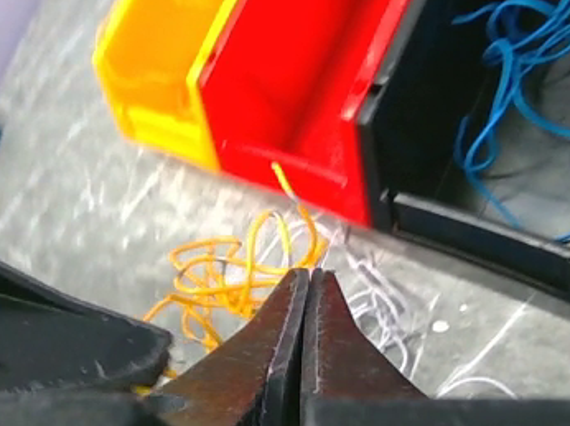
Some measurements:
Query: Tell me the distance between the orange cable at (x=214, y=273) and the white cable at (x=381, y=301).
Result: 12.7 cm
